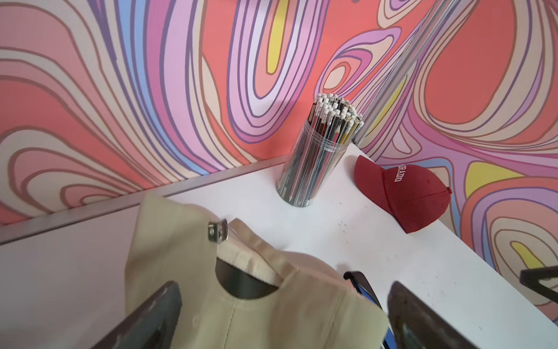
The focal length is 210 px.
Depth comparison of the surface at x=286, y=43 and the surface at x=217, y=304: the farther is the surface at x=286, y=43.
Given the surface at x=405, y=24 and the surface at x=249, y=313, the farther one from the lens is the surface at x=405, y=24.
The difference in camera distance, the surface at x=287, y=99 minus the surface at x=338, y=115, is 13.4 centimeters.
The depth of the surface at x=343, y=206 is 47.4 centimeters.
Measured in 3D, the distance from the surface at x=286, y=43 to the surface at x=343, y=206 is 32.4 centimeters.
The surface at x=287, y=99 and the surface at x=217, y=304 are 35.6 centimeters apart.
